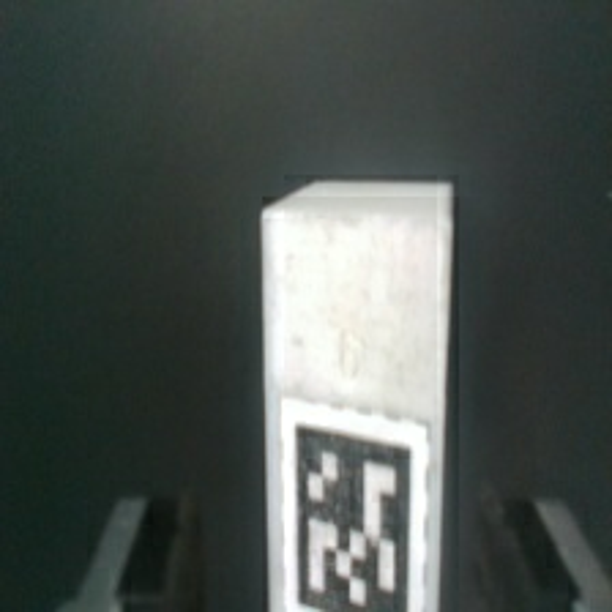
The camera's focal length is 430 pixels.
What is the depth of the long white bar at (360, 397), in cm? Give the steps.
Real span ≈ 3.0 cm
Edges: (266, 397), (443, 397)
Apparent span = 443 - 266 = 177 px
Distance = focal length · real span / apparent span = 430 · 3.0 / 177 = 7.3 cm
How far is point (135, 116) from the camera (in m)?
0.11
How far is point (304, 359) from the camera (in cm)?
7.3
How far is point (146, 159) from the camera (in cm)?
11.3
